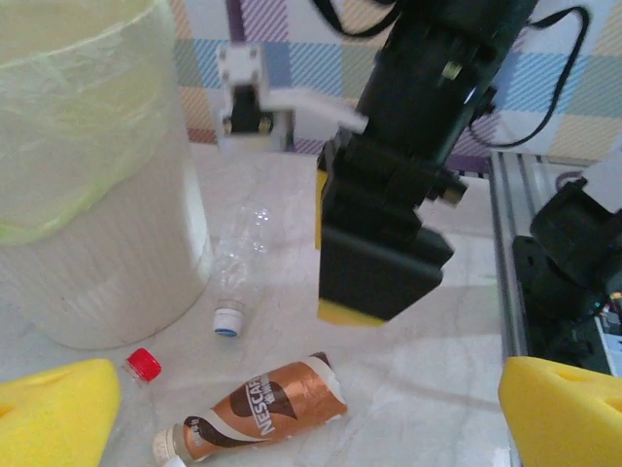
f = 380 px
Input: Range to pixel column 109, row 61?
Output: The distance from the camera to pixel column 109, row 61 comes out to 24 cm.
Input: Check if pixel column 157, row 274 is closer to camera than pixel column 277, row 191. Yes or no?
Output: yes
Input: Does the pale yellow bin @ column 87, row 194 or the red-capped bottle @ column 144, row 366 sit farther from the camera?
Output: When the pale yellow bin @ column 87, row 194 and the red-capped bottle @ column 144, row 366 are compared by camera distance, the farther is the red-capped bottle.
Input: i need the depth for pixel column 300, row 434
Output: The distance from the camera to pixel column 300, row 434 comes out to 34 cm.
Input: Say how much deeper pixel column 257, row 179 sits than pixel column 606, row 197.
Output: The depth of pixel column 257, row 179 exceeds that of pixel column 606, row 197 by 31 cm.
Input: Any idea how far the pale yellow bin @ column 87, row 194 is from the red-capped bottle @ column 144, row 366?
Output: The straight-line distance between the pale yellow bin @ column 87, row 194 and the red-capped bottle @ column 144, row 366 is 17 cm.
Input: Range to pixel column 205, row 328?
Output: The range from the camera to pixel column 205, row 328 is 43 cm.
